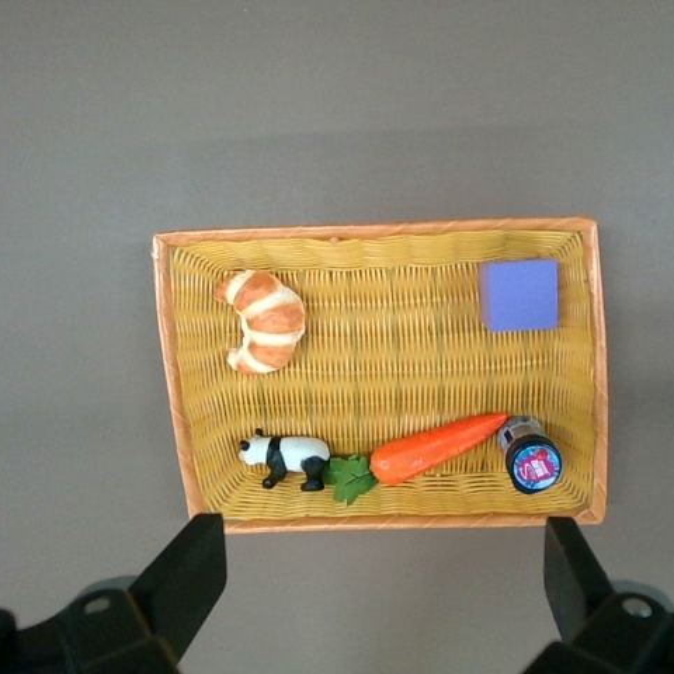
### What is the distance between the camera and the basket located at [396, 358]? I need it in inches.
21.7 in.

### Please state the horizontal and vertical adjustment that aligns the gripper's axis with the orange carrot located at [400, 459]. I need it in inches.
0.3 in left, 3.3 in down.

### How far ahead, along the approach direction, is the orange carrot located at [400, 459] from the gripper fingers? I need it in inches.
14.1 in.

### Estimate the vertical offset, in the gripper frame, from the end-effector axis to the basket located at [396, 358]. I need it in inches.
0.5 in up.

